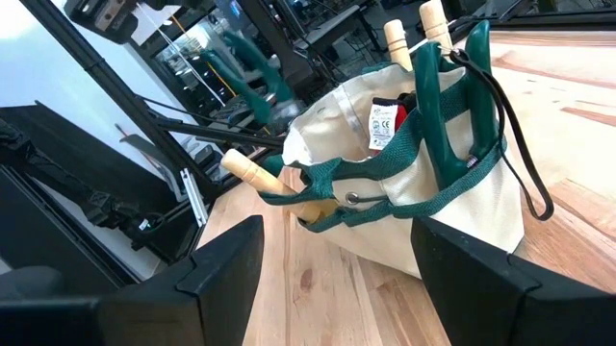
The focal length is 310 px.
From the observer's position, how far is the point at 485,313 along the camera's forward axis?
0.07 m

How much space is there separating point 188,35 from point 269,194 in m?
3.54

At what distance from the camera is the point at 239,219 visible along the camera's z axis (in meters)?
0.61

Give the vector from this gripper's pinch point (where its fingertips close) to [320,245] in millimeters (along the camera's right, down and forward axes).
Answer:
(-3, 75, 282)

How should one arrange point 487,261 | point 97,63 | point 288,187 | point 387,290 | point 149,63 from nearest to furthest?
1. point 487,261
2. point 288,187
3. point 387,290
4. point 97,63
5. point 149,63

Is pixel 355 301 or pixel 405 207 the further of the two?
pixel 355 301

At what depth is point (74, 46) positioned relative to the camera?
61.5cm

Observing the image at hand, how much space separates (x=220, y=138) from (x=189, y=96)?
114.14 inches

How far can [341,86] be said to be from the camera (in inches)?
12.99

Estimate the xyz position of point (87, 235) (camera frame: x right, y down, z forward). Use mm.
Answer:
(-1947, 548, 2617)

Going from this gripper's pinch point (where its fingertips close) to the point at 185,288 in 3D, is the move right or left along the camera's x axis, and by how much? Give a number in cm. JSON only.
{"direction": "left", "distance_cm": 3.5}

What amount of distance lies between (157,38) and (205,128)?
9.720ft

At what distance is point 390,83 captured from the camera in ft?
0.99

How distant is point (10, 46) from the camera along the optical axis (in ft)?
8.40

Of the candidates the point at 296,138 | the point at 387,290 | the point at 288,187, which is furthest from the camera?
the point at 296,138

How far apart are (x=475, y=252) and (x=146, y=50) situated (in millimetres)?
3641

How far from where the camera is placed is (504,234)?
0.21 meters

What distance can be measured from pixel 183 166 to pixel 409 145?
0.69m

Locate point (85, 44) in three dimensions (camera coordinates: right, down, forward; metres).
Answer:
(-0.471, -0.261, 0.627)

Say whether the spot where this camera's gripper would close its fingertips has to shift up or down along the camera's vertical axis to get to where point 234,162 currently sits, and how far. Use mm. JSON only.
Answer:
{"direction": "up", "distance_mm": 25}

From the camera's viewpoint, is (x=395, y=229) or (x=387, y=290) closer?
(x=395, y=229)

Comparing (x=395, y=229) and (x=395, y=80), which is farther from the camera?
(x=395, y=80)

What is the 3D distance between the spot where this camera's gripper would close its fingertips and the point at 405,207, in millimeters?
93

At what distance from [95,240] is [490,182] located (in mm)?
3248

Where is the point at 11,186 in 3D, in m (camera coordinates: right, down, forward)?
(-2.106, 0.105, 2.124)

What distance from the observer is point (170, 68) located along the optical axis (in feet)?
10.48

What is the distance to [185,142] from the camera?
79.4 cm
